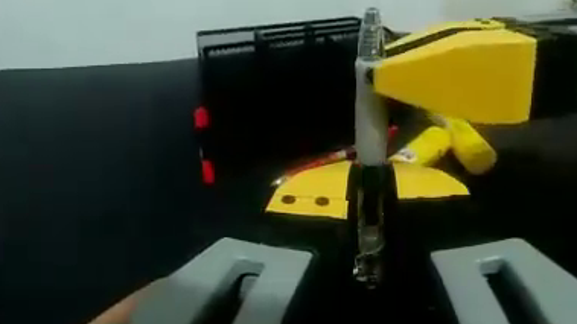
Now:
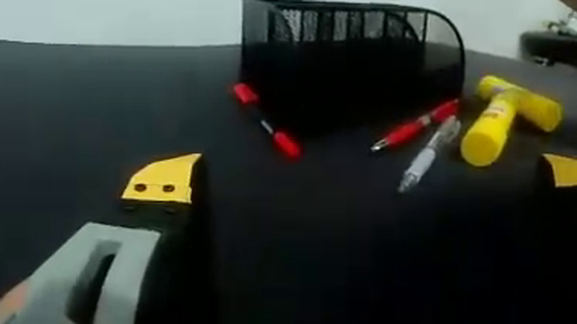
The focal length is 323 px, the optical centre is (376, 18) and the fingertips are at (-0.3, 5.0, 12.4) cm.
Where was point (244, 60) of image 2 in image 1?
[201, 88]
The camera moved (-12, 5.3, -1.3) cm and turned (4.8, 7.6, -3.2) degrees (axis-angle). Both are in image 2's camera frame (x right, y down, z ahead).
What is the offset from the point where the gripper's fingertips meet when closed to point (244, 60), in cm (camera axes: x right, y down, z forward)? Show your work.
In image 1: (201, 88)
Lens distortion: too large to triangulate
Depth ≈ 32.1 cm
Right of the camera ≈ -14.1 cm
Down from the camera ≈ 4.4 cm
From the fingertips = (right, down, depth) − fingertips = (-14.1, 4.4, 32.1) − (-0.3, 5.0, 12.4) = (-13.8, -0.6, 19.7) cm
Between the fingers? no
